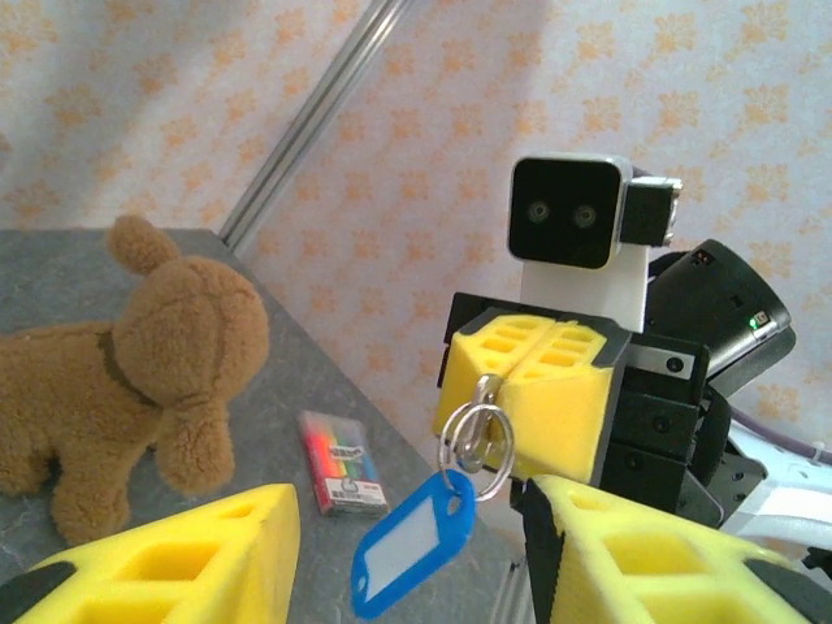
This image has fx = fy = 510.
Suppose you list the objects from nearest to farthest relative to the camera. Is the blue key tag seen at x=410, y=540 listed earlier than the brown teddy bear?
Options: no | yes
yes
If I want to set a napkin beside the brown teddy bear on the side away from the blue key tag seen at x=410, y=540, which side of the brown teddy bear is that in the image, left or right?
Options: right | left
left
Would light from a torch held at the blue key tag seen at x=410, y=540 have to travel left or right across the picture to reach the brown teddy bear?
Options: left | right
left
